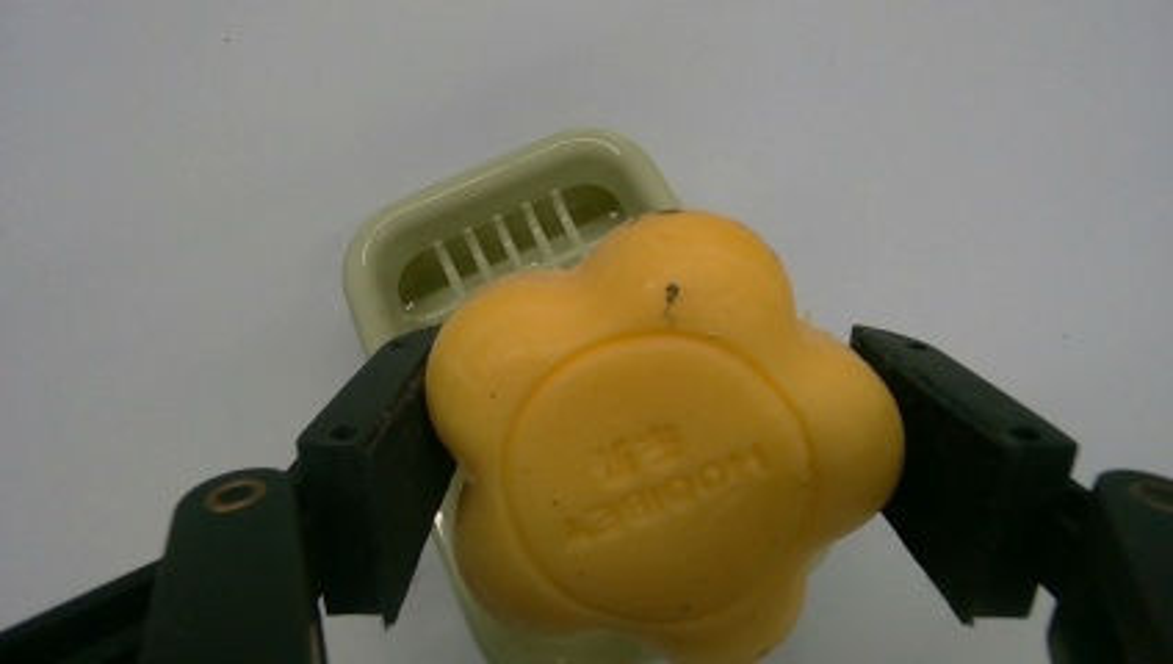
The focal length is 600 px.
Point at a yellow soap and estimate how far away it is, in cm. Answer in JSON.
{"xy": [670, 430], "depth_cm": 6.8}
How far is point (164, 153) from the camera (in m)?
0.199
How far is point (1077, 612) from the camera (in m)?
0.064
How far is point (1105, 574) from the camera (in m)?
0.058
